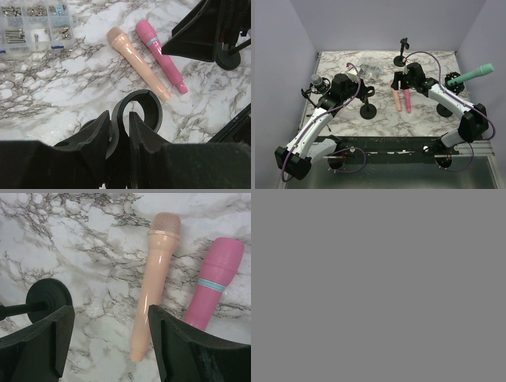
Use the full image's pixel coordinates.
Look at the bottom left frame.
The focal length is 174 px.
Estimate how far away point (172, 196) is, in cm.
28.3
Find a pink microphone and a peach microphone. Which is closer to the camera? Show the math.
Pink microphone: pixel (216, 285), depth ≈ 22.8 cm
Peach microphone: pixel (154, 280), depth ≈ 25.5 cm
Depths: 22.8 < 25.5
Closer: pink microphone
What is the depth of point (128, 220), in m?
0.308
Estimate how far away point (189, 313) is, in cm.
25.2
